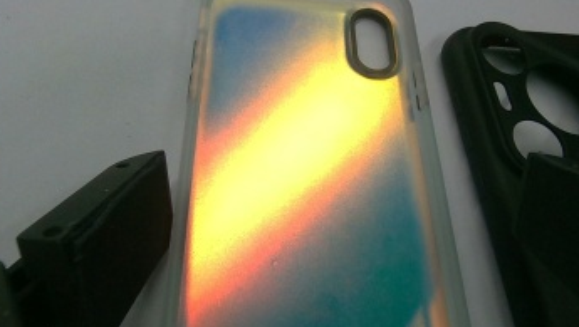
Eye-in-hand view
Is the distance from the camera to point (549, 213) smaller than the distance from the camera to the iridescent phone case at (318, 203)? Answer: Yes
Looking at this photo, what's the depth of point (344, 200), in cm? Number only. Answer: 10.9
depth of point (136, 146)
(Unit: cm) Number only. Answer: 10.8
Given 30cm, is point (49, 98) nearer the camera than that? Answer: Yes
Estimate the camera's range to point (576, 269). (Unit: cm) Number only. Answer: 7.2
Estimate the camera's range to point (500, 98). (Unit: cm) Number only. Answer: 11.9
